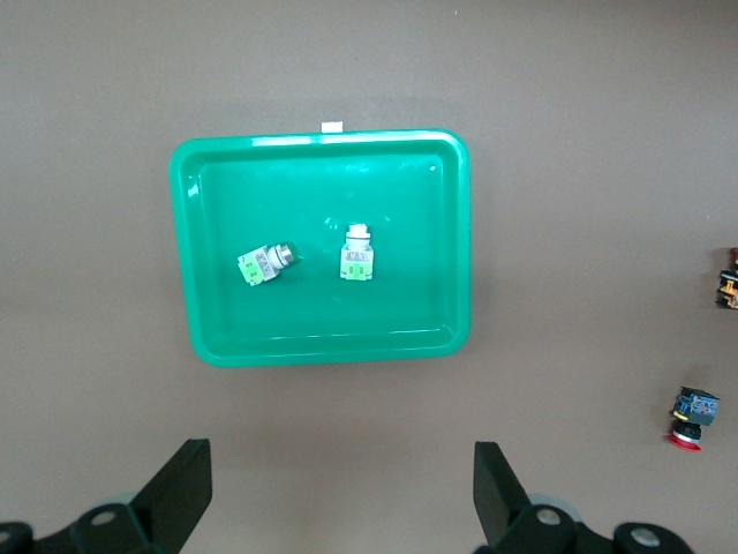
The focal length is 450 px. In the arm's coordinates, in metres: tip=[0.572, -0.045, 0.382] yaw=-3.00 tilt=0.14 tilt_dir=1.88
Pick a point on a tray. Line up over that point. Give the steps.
Tray: at (324, 347)
Where the gripper would land: (356, 266)
Error right in the picture: about -0.041 m
Error up in the picture: about -0.101 m
Picture right, in the arm's axes = (cos(yaw), sin(yaw)) = (cos(-3.00), sin(-3.00)) = (-0.990, -0.141)
Picture up, in the arm's axes = (-sin(yaw), cos(yaw)) = (0.141, -0.990)
Move = error right * picture right + error up * picture up = -0.041 * (-0.990, -0.141) + (-0.101) * (0.141, -0.990) = (0.026, 0.106) m
New position = tip + move = (0.572, -0.045) + (0.026, 0.106) = (0.598, 0.061) m
Distance to move = sqrt(0.026^2 + 0.106^2) = 0.109 m
Lined up to begin with (within 0.02 m)? 0.109 >= 0.02, so no
